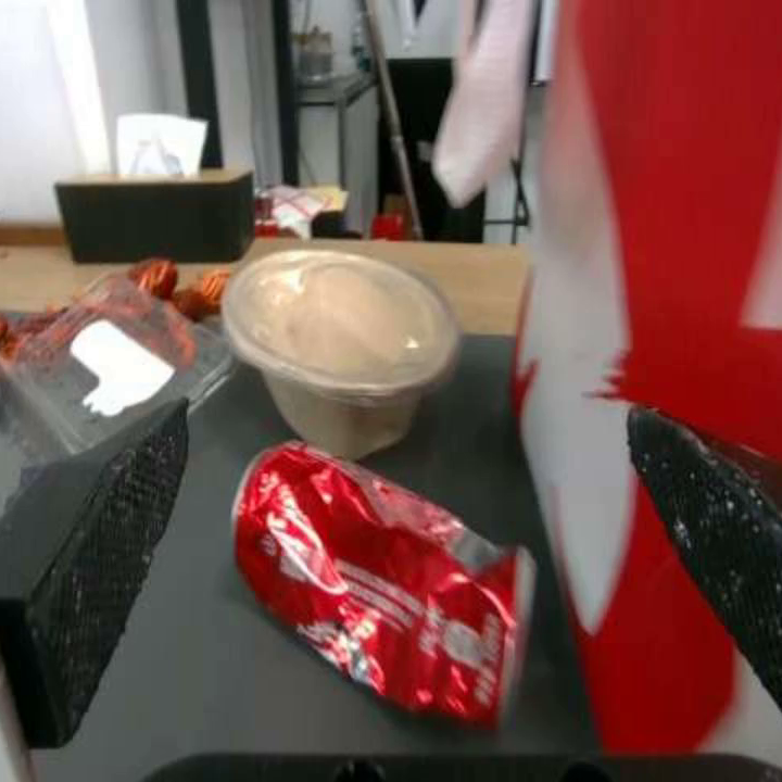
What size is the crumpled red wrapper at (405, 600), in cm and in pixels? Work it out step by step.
Real span: about 14.0 cm
Endpoints: (233, 510), (521, 660)
Span in the image = sqrt((521 - 233)^2 + (660 - 510)^2) = 325 px
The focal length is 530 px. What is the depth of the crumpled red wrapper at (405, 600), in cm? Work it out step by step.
Depth = focal length * real span / span in the image = 530 * 14.0 / 325 = 22.8 cm
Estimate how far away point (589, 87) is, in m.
0.182
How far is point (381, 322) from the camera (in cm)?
38.7
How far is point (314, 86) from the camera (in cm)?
172.2
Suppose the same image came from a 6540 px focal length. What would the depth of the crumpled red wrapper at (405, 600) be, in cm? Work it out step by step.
Depth = focal length * real span / span in the image = 6540 * 14.0 / 325 = 281.7 cm
